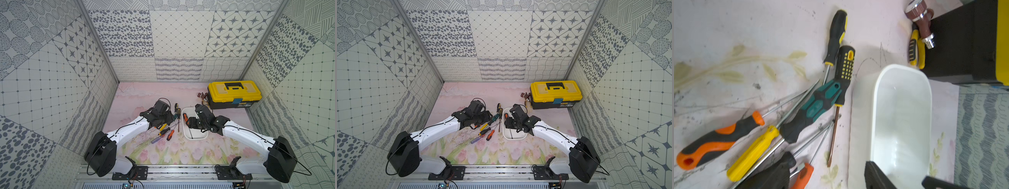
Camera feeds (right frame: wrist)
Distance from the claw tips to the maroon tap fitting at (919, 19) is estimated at 37 centimetres.
